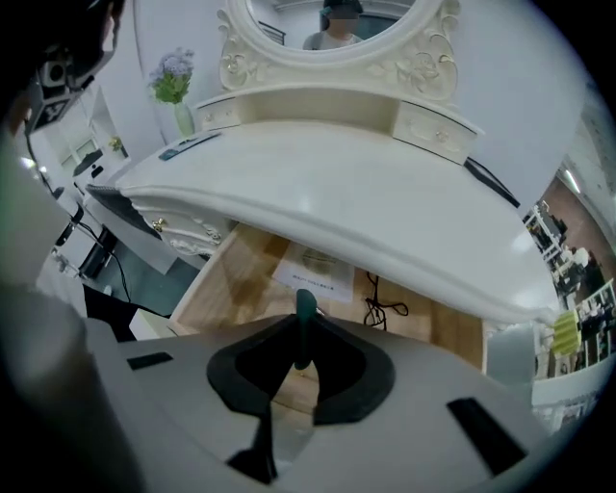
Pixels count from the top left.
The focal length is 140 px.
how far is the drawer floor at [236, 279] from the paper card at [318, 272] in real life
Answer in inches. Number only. 4.3
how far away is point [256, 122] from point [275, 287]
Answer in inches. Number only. 16.5
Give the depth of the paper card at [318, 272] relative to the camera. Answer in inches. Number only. 7.9
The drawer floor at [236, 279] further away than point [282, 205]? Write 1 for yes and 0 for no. 1
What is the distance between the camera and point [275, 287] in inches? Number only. 7.6
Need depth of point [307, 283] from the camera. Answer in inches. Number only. 7.6
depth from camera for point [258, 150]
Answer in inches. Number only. 6.5
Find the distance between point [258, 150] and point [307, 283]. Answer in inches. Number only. 7.4
